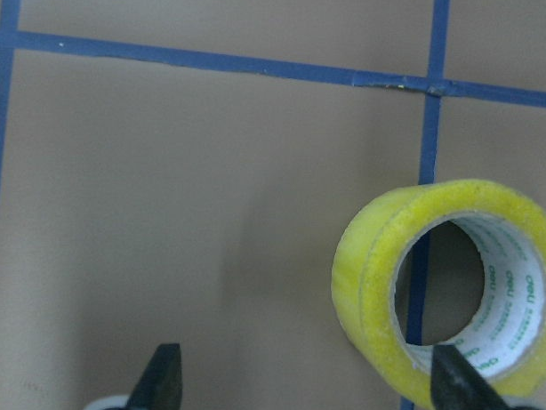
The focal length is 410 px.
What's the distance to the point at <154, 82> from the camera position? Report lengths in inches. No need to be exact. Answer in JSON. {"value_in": 9}
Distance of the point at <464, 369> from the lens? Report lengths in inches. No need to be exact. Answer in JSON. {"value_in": 5}
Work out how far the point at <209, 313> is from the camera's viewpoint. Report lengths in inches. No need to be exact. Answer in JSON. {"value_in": 9}
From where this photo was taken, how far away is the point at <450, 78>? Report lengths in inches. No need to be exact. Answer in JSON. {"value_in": 10}
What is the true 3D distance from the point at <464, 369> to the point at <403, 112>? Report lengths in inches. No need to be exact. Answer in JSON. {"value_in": 6}
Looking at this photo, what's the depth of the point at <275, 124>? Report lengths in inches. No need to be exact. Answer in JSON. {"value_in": 9}
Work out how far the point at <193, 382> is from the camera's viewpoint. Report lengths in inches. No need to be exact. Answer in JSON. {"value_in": 9}
